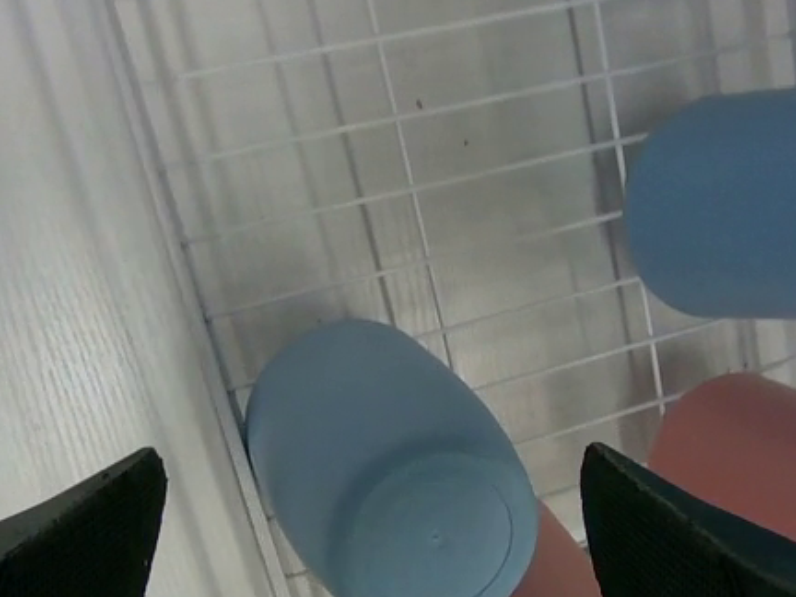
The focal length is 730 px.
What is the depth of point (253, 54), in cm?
27.9
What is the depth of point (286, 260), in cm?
29.5
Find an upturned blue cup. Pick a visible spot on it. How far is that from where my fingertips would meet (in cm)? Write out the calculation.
Where the fingertips would meet: at (366, 460), depth ≈ 14.9 cm
Upturned blue cup: at (393, 478), depth ≈ 16.5 cm
Ahead = object depth − fingertip depth = 16.5 − 14.9 = 1.6 cm
Right of the fingertips ≈ 0.6 cm
Down from the fingertips ≈ 0.6 cm
Distance = √(ahead² + right² + down²) = √(1.6² + 0.6² + 0.6²) = 1.8 cm
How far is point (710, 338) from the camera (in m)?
0.345
